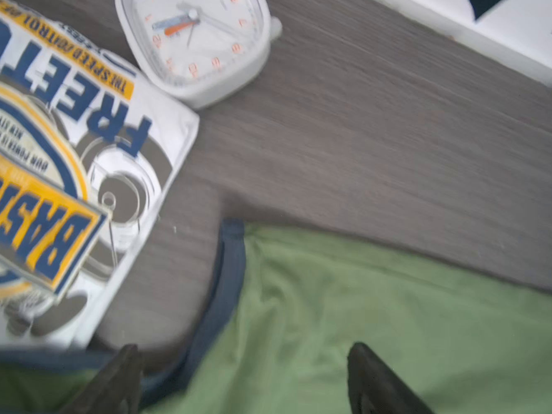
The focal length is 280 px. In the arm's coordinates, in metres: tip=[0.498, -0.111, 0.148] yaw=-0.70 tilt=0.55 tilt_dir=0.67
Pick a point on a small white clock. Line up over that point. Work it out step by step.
Small white clock: at (199, 25)
Where the gripper would land: (213, 289)
Error right in the picture ≈ -0.011 m
Error up in the picture ≈ 0.175 m
Picture right, in the arm's axes = (cos(yaw), sin(yaw)) = (cos(-0.70), sin(-0.70)) = (0.765, -0.644)
Picture up, in the arm's axes = (-sin(yaw), cos(yaw)) = (0.644, 0.765)
Move = error right * picture right + error up * picture up = -0.011 * (0.765, -0.644) + 0.175 * (0.644, 0.765) = (0.104, 0.141) m
New position = tip + move = (0.498, -0.111) + (0.104, 0.141) = (0.602, 0.030) m
Distance to move = sqrt(0.104^2 + 0.141^2) = 0.175 m
Lined up to begin with (within 0.02 m)? 0.175 >= 0.02, so no
